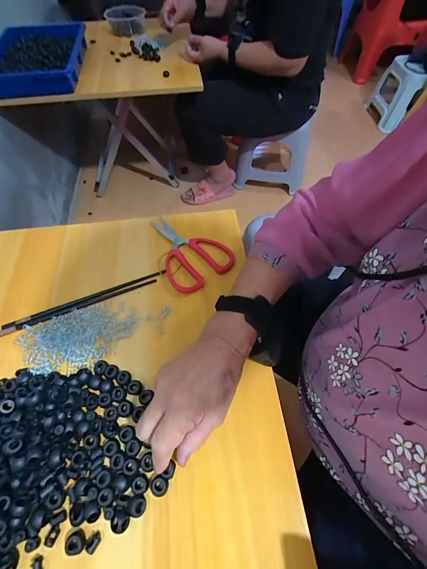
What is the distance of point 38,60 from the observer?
0.812 meters

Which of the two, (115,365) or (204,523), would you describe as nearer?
(204,523)

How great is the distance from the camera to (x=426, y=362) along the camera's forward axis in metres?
0.222

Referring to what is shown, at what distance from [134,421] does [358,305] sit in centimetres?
27.6

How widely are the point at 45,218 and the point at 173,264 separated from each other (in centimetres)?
78.2

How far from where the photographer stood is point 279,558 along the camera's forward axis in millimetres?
278

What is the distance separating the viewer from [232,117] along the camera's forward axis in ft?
3.099

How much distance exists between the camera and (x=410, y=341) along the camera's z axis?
0.230 m

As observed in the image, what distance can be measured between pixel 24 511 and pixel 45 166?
3.707 ft

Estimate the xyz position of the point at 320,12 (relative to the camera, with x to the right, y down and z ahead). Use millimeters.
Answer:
(265, -672, 652)

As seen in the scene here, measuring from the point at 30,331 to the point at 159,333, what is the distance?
0.175 m

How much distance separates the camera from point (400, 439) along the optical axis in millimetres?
243

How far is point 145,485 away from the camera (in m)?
0.300

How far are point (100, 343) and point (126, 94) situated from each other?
2.365 feet

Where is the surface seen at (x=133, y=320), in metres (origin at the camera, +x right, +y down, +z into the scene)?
(-0.113, 0.050, 0.396)

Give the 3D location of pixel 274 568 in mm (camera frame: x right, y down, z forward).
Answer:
(56, 262, 275)

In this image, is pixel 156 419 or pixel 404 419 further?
pixel 156 419

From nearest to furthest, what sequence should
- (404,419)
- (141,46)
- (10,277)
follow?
(404,419) → (10,277) → (141,46)

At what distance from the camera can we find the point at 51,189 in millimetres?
1083

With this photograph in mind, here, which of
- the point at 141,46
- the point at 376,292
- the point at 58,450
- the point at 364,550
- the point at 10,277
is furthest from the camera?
the point at 141,46

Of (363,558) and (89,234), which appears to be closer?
(363,558)

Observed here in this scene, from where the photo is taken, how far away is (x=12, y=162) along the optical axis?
0.836m

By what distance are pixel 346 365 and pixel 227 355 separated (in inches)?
5.01
